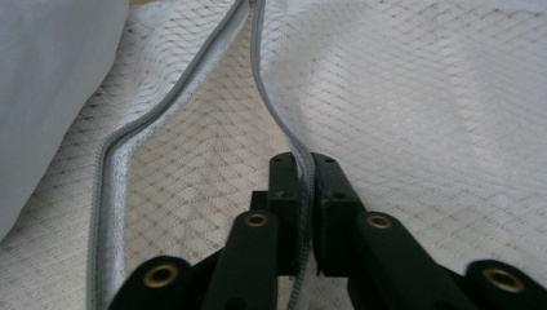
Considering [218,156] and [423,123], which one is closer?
[218,156]

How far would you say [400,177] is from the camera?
143 mm

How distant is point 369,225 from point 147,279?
49 mm

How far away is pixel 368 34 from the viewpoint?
175 millimetres

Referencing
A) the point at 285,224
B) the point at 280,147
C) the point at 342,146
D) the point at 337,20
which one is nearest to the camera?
the point at 285,224

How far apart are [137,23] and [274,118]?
0.352 ft

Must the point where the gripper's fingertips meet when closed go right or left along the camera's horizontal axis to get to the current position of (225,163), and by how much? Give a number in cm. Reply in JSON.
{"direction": "left", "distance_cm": 3.0}

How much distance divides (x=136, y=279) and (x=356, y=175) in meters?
0.115

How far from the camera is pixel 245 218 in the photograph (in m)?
0.069

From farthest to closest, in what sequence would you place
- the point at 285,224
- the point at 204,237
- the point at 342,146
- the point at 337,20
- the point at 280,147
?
the point at 337,20
the point at 342,146
the point at 280,147
the point at 204,237
the point at 285,224

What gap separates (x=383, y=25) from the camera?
0.575 ft

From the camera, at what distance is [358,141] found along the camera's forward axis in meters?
0.149

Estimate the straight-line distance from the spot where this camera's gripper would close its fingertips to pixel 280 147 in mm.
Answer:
18

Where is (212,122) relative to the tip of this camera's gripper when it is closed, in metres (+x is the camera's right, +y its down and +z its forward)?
(-0.039, -0.023, 0.028)

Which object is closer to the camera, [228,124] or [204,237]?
[204,237]

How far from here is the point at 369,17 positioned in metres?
0.177

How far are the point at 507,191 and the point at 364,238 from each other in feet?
0.378

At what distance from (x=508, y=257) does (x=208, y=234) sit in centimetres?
12.6

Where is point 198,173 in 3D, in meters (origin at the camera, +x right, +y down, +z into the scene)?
(-0.032, 0.008, 0.121)

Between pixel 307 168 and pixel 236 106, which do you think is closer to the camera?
pixel 307 168

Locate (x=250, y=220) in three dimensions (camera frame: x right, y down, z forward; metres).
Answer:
(-0.005, 0.016, 0.070)

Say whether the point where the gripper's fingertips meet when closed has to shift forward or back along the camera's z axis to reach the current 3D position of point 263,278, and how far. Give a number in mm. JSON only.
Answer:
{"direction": "back", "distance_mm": 61}

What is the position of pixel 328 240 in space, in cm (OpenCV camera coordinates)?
(1.4, 2.2, 7.2)

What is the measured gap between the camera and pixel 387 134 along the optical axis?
0.495 ft

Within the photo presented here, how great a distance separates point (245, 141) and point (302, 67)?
0.205 ft

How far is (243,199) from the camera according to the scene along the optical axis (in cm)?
11.2

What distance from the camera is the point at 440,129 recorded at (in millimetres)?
151
